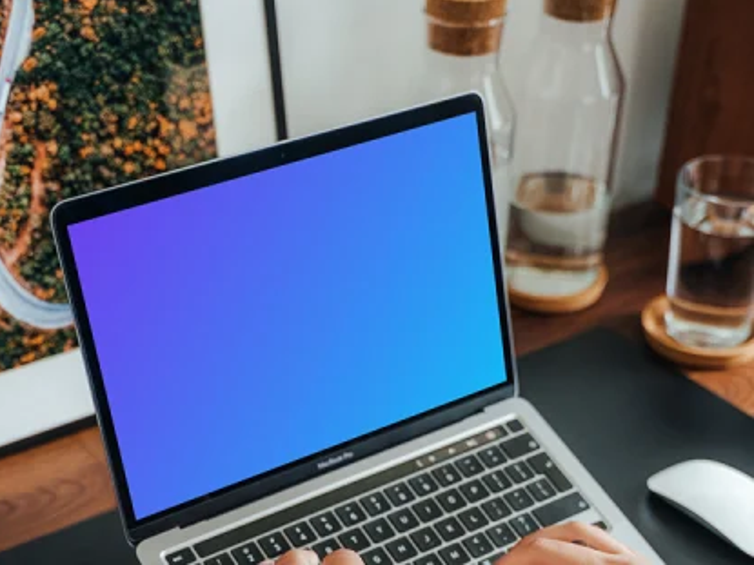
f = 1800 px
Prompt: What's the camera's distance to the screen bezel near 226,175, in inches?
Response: The depth is 43.8 in.

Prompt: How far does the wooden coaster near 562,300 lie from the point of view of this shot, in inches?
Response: That's 55.4 in.

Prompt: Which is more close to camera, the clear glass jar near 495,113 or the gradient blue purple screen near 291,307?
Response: Should be the gradient blue purple screen.

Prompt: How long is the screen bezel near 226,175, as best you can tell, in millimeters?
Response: I'd guess 321 mm.

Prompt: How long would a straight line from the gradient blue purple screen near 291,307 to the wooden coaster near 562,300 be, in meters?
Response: The distance is about 0.323 m.

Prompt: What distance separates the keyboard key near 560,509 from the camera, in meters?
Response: The keyboard key near 560,509 sits about 1.176 m away.

